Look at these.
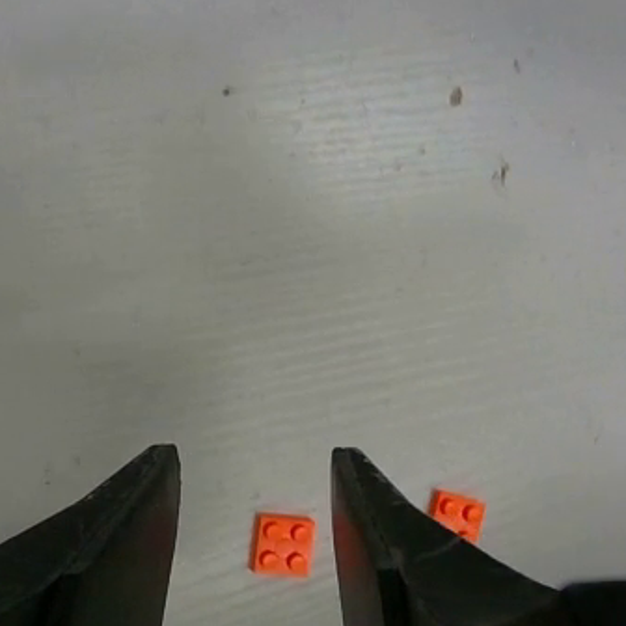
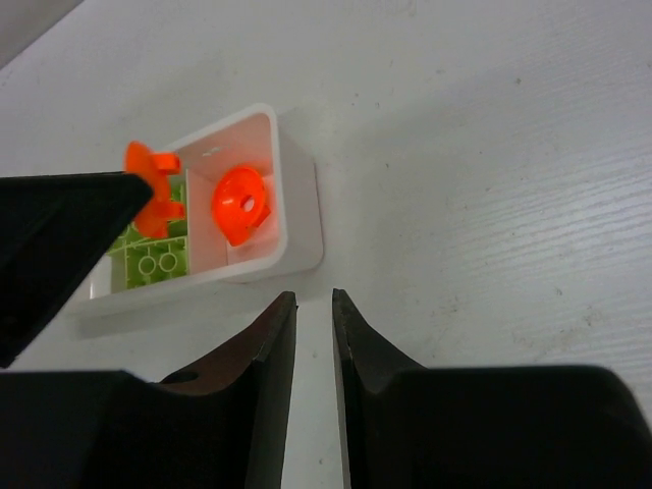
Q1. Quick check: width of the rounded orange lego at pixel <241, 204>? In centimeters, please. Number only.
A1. 5

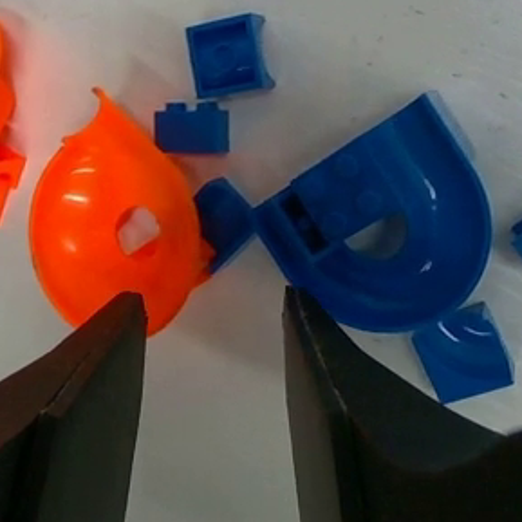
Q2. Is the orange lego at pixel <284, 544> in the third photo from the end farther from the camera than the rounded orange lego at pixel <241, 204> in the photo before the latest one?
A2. no

